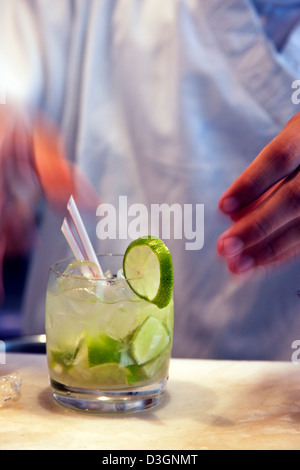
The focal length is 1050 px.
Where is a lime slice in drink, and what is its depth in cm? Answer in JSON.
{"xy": [149, 270], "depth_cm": 67.3}
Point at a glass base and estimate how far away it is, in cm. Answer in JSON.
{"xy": [109, 398], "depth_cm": 68.6}
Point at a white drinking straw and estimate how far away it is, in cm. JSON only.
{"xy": [82, 237], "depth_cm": 71.1}
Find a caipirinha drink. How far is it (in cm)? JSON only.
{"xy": [112, 329], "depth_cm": 67.5}
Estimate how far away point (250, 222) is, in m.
0.766
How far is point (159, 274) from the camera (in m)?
0.669
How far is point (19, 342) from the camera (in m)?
0.838
